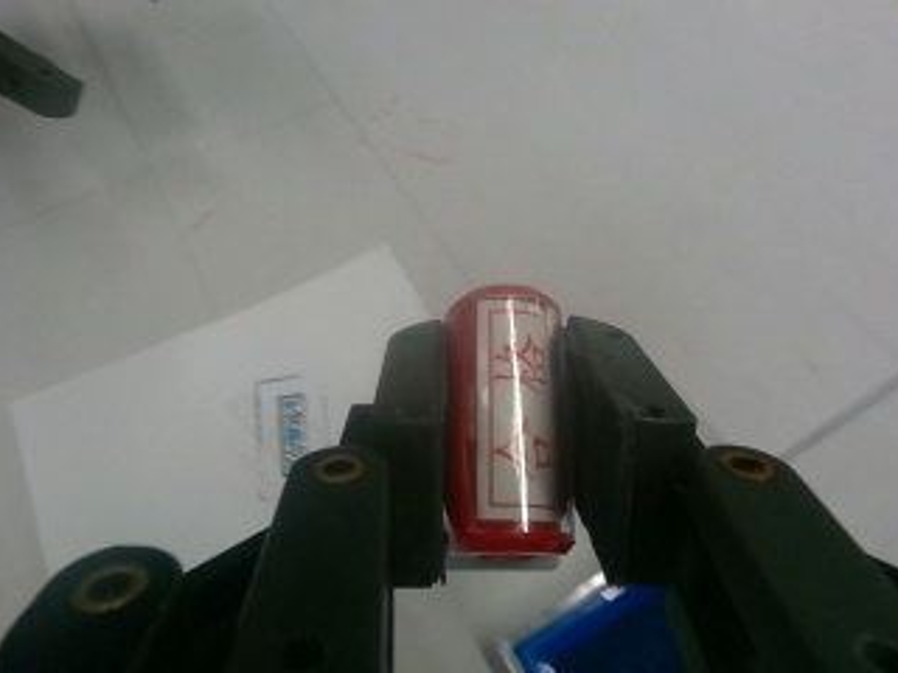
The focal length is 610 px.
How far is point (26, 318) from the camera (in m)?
0.23
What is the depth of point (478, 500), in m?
0.09
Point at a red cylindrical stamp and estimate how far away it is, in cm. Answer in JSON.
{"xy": [506, 458], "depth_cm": 8.8}
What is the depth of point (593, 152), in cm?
27.4
